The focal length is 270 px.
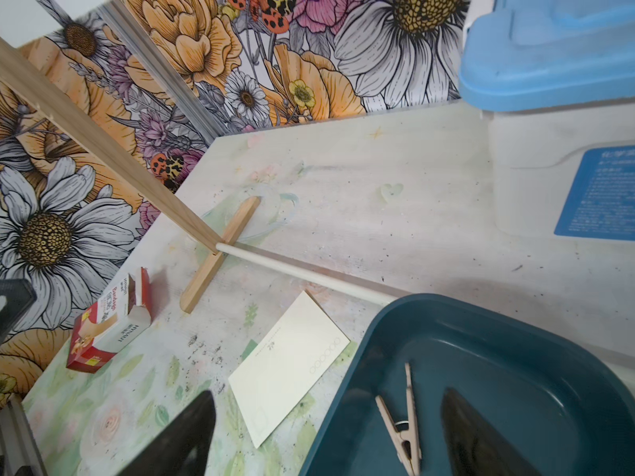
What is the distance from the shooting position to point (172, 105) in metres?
0.723

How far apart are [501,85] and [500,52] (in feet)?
0.082

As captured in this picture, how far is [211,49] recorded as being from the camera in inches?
23.54

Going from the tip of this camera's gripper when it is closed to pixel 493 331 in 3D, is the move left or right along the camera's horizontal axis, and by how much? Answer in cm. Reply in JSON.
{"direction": "right", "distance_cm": 13.3}

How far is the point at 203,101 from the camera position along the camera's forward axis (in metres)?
0.739

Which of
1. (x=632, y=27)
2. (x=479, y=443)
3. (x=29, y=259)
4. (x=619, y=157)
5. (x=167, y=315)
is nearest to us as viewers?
(x=479, y=443)

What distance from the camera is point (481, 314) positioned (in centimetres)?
19.3

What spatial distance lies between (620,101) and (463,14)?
32.1cm

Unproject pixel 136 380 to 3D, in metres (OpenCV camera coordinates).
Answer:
(-0.280, 0.206, 0.413)

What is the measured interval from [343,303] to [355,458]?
143 millimetres

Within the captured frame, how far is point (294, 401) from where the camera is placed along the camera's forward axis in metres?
0.286

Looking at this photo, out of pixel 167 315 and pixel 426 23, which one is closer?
pixel 426 23

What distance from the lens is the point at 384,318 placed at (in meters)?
0.225

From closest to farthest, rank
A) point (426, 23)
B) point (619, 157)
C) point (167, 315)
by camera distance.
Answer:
point (619, 157), point (426, 23), point (167, 315)

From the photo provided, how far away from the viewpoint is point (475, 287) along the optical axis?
0.876ft

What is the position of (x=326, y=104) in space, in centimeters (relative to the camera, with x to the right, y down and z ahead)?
(1.9, -26.6, 57.9)

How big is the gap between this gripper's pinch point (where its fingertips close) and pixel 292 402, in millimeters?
226

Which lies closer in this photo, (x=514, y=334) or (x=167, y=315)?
(x=514, y=334)

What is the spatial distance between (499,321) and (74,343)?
628mm

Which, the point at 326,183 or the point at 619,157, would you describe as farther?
the point at 326,183

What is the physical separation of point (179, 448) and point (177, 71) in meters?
0.817

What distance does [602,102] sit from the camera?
0.474ft

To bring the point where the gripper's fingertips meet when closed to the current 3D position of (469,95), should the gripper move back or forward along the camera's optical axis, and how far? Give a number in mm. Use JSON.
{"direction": "forward", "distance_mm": 73}

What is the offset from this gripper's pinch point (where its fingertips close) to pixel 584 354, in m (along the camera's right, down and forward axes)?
(0.160, 0.012, 0.062)

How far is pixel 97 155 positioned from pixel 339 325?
32.8 cm

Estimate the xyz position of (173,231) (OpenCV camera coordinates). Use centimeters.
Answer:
(-31.9, -1.2, 60.3)

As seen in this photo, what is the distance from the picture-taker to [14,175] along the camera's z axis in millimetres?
514
